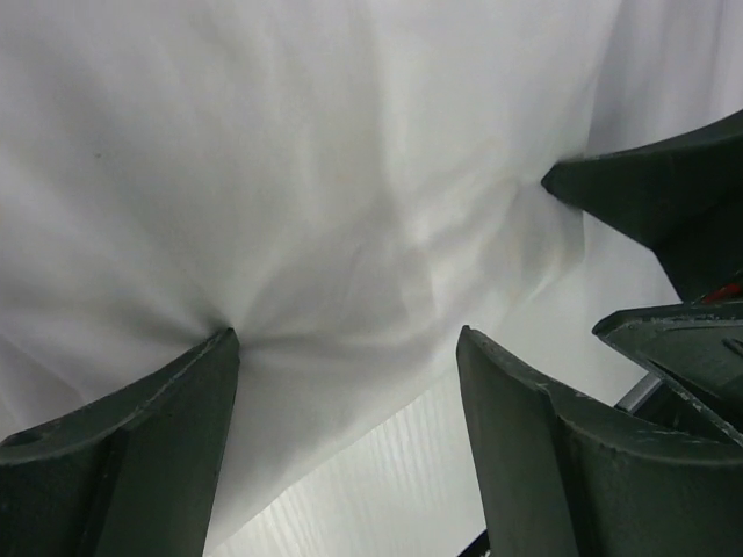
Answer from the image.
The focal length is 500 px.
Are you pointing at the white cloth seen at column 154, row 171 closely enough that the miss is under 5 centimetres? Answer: Nope.
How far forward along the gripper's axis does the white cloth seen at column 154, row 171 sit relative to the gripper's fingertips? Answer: I'd say 2.4 centimetres.
